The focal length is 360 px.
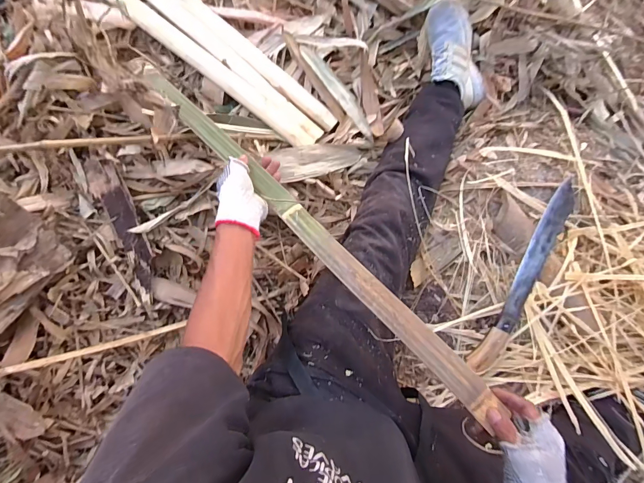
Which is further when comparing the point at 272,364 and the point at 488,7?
the point at 488,7

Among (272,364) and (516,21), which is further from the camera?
(516,21)

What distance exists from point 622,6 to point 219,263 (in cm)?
152.1

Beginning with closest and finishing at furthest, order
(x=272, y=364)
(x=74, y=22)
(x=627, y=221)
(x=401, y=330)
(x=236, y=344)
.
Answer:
(x=236, y=344) < (x=401, y=330) < (x=272, y=364) < (x=74, y=22) < (x=627, y=221)

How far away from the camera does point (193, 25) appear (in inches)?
29.24

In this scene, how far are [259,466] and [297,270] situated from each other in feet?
1.49

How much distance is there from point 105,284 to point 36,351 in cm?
13.8

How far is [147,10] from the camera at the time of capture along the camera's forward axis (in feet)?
2.41

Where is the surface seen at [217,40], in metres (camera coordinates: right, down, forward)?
(-0.218, -0.418, 0.750)

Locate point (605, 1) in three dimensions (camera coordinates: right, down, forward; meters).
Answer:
(0.903, -0.767, 1.150)

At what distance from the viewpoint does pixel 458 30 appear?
768mm

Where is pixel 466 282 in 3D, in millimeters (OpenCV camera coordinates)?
(288, 81, 717)

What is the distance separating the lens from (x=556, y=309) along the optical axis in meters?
0.69

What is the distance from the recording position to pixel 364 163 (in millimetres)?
757

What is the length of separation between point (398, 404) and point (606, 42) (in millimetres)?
1133

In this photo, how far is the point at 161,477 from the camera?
0.19m

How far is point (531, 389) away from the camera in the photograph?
689 millimetres

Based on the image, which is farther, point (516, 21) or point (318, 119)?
point (516, 21)

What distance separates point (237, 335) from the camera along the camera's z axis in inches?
17.51

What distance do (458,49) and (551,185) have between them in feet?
1.16

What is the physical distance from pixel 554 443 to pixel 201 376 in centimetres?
39.1

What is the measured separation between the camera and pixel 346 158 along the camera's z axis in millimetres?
743

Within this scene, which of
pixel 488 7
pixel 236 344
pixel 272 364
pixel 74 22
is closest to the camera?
pixel 236 344
